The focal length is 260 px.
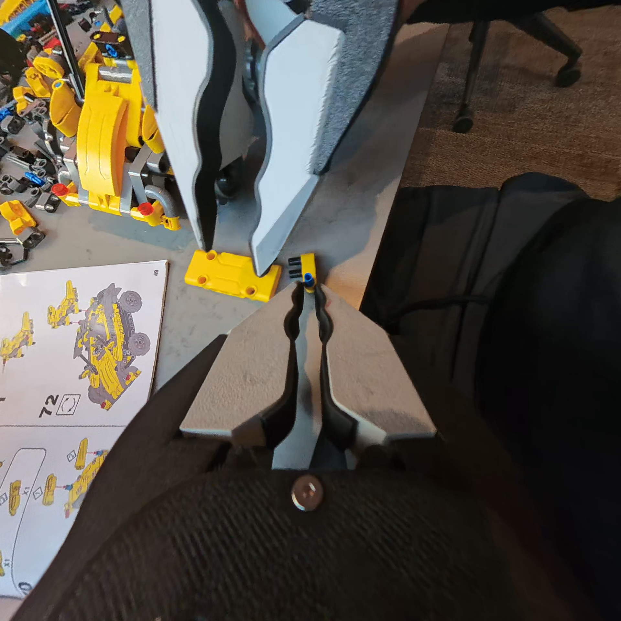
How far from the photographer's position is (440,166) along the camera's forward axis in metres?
0.924

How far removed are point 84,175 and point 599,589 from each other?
1.178ft

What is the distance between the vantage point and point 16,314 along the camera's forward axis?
177 mm

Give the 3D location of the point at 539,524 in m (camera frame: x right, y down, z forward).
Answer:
(0.138, 0.129, 0.157)

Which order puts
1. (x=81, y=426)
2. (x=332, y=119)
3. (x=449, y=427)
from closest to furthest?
1. (x=449, y=427)
2. (x=332, y=119)
3. (x=81, y=426)

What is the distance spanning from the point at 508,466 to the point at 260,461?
6.1 cm

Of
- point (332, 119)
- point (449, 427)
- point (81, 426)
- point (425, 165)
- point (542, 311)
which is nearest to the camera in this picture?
point (449, 427)

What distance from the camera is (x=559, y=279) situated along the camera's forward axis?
16.9 cm

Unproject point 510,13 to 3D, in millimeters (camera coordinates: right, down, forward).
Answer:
(129, -192, 168)

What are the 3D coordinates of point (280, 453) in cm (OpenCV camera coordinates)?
(-1.6, 7.4, 13.5)

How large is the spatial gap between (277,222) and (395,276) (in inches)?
7.90

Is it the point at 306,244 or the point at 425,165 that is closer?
the point at 306,244

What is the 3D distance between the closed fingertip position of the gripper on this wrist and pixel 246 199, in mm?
79

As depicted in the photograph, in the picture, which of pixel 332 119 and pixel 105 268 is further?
pixel 105 268

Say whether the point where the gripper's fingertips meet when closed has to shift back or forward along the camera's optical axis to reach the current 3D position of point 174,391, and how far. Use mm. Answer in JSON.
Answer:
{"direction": "back", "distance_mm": 78}

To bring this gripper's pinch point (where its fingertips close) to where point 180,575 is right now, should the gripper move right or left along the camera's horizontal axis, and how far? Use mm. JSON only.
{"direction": "left", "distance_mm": 20}

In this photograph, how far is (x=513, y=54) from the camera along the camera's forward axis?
0.998 m

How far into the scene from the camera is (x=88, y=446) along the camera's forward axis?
141 millimetres

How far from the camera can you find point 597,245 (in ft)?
0.520

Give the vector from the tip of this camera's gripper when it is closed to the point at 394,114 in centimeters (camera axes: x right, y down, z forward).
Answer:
(5.8, -12.0, 2.8)

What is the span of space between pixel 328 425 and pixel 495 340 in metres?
0.188

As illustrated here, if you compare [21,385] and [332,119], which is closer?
[332,119]

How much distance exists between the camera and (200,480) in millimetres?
52

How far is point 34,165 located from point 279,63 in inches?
9.31

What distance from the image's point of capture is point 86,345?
0.165m

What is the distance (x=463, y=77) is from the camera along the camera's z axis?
3.289 feet

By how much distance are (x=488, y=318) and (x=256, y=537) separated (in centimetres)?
23.8
